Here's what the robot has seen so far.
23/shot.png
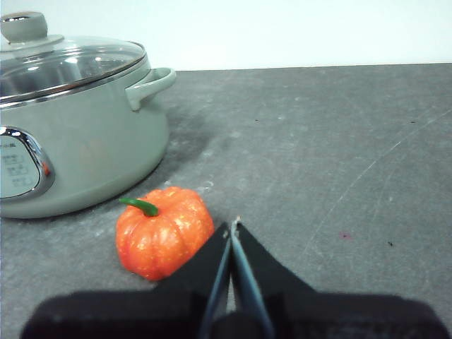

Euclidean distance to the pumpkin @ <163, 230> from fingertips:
0.126 m.
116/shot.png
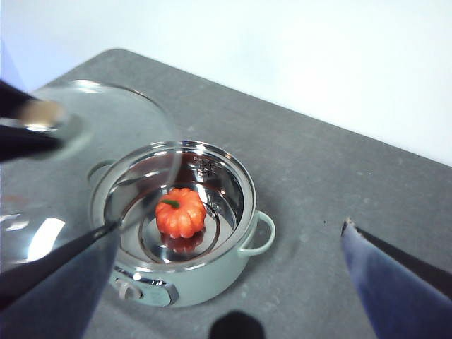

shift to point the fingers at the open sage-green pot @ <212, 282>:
Left: 0.026 m / down: 0.233 m.
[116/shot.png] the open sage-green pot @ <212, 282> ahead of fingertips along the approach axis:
0.236 m.
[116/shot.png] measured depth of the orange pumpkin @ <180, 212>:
0.482 m.
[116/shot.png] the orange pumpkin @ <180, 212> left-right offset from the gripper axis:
Left: 0.076 m.
